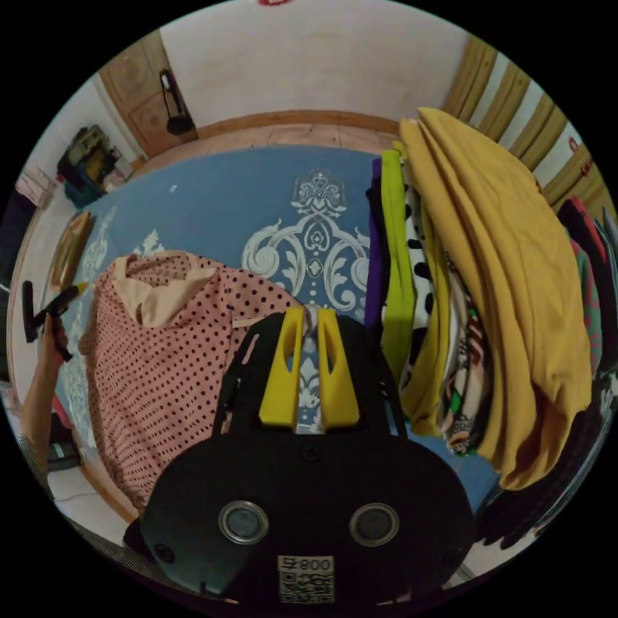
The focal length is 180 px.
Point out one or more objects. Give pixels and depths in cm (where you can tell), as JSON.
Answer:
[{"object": "wooden skirting strip", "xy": [296, 120]}, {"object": "pink polka dot short sleeve", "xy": [161, 361], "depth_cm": 34.5}, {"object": "bed", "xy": [258, 192], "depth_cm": 41.9}]

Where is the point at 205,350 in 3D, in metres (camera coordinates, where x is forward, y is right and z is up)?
(0.343, -0.225, -0.075)

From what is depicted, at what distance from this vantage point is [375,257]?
32.5cm

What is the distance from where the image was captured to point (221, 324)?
349 mm

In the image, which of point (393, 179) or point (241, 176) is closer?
point (393, 179)

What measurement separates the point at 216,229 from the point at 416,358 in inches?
19.87

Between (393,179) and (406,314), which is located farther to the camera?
(393,179)

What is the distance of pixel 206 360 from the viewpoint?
1.110 feet

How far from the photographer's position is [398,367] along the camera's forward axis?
0.678 feet

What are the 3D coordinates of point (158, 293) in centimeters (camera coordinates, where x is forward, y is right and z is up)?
(37.4, -40.5, 5.7)

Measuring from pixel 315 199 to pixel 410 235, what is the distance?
0.947 feet

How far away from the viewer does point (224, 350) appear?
33.7 centimetres

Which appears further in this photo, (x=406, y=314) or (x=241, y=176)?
(x=241, y=176)

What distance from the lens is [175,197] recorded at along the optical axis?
1.418 ft

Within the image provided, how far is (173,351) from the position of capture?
1.145 ft

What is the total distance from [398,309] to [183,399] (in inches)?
18.44

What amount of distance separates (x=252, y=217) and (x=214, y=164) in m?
0.346

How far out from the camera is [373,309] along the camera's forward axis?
0.304 metres
